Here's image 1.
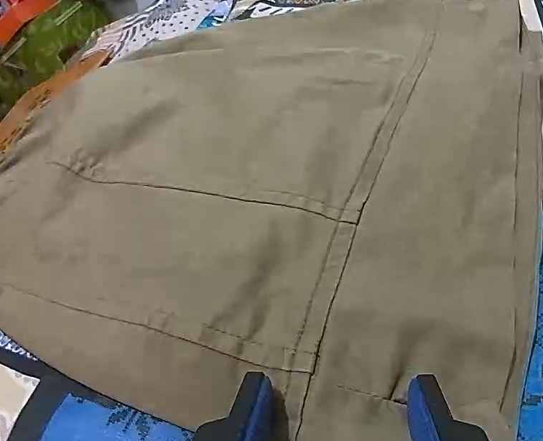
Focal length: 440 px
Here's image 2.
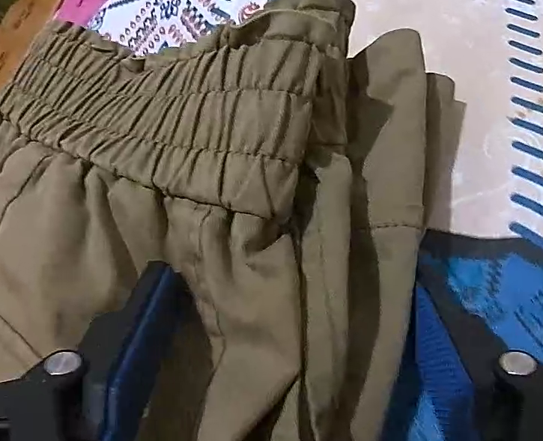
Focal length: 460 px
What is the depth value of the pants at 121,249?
131 mm
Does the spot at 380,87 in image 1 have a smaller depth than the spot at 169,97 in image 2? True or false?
false
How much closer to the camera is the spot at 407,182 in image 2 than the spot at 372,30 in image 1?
161 mm
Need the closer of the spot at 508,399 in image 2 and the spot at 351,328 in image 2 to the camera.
the spot at 508,399 in image 2
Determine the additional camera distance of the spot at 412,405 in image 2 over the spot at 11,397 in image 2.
39 mm
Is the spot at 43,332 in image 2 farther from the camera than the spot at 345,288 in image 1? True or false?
false
